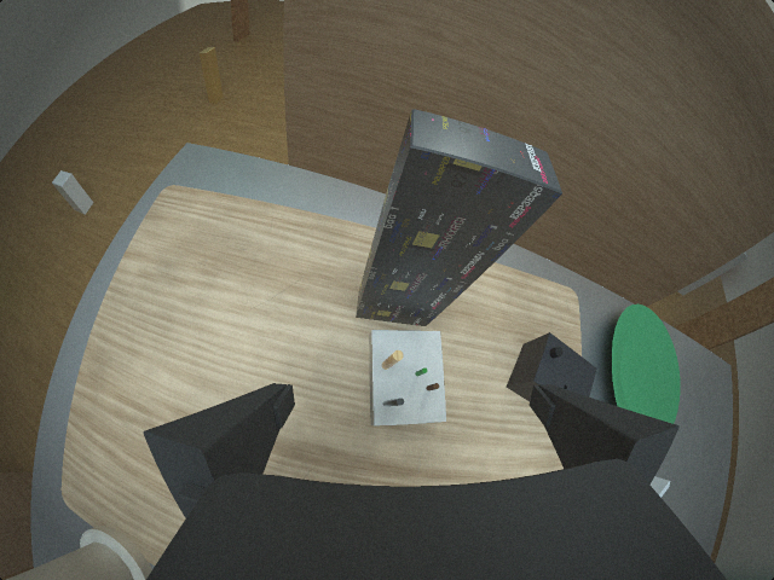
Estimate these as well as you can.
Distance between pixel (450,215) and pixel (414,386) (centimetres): 15.9
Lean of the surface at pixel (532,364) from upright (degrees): 1
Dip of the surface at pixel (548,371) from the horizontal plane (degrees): 0
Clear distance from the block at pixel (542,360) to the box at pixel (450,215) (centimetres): 10.4
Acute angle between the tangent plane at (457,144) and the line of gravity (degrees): 90
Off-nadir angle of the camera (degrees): 25
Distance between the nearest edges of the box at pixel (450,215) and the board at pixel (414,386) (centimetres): 0.9
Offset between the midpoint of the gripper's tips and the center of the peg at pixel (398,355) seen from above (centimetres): 3.6
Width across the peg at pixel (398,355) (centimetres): 0.7
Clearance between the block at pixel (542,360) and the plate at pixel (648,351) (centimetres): 6.0
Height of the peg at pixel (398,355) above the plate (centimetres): 4.6
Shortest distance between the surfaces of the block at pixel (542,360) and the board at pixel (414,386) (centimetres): 7.5
